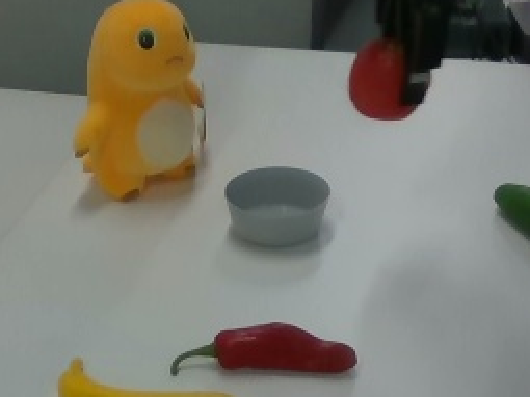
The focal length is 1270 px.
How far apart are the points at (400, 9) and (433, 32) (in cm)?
4.9
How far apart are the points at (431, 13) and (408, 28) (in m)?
0.049
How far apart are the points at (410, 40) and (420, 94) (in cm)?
5.4
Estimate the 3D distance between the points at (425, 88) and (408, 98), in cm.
1.9
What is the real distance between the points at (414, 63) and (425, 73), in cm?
2.7
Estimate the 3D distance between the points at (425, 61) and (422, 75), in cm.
2.5
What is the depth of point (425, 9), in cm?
115.8
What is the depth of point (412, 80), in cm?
120.8
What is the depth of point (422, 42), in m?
1.161
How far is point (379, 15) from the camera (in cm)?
127.1
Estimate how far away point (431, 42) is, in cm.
116.2
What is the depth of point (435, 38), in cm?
116.0
